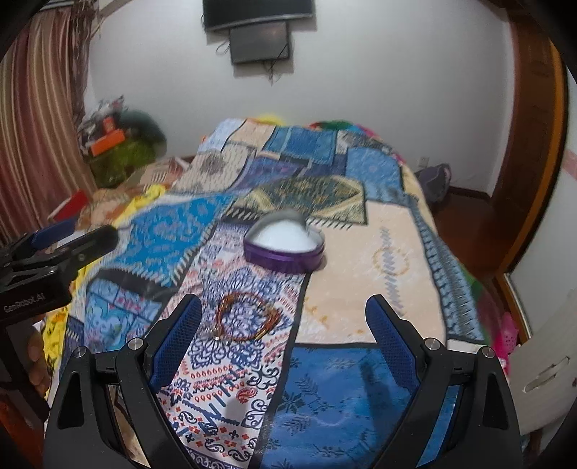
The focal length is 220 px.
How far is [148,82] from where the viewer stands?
4.094 ft

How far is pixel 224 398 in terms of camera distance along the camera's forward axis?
14.2 cm

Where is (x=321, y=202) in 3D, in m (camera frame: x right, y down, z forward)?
(0.072, -0.064, 0.392)

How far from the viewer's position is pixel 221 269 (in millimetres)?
299

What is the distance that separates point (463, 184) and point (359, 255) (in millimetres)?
1995

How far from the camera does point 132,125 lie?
1.255m

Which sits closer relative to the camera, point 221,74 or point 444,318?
point 444,318

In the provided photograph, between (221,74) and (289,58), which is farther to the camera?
(221,74)

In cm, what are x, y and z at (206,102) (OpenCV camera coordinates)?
(-55.4, -101.9, 137.7)

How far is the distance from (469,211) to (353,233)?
182.2 cm

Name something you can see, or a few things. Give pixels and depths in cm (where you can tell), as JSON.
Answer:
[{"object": "black flat television", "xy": [258, 11]}, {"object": "smaller dark screen", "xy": [260, 46]}, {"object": "plain white wall", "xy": [379, 90], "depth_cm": 116.8}]

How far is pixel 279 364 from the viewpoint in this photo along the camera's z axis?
0.169 meters

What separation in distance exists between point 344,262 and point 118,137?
67.47 inches

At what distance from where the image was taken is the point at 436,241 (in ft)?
1.032

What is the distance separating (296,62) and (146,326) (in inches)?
62.71

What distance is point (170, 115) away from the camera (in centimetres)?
144.7

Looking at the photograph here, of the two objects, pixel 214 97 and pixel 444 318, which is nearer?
pixel 444 318

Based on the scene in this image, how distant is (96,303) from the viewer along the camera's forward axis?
0.245 meters
